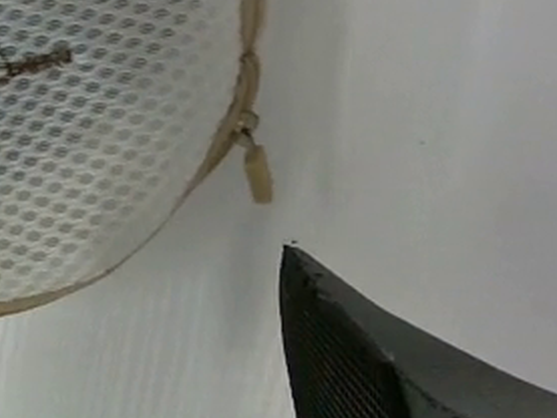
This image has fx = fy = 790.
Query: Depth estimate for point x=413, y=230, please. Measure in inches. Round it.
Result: 11
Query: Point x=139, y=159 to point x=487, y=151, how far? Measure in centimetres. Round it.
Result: 15
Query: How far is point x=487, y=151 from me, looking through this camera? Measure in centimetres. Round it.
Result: 29
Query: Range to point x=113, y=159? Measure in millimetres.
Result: 191
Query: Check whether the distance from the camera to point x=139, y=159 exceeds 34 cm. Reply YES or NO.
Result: NO
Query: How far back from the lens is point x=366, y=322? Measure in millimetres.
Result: 110
